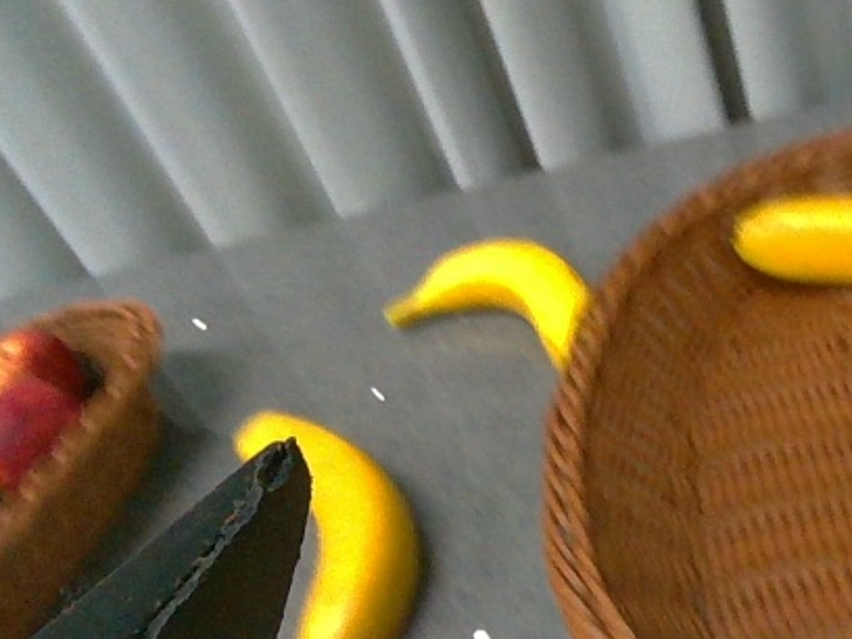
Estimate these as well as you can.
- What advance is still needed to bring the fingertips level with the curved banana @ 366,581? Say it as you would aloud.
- Fourteen centimetres
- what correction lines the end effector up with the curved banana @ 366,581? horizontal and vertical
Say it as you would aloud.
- Left by eight centimetres; down by nineteen centimetres
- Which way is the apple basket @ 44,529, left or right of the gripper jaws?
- Left
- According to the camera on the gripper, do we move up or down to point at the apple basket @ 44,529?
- Down
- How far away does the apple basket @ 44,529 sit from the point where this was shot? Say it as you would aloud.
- Thirty-six centimetres
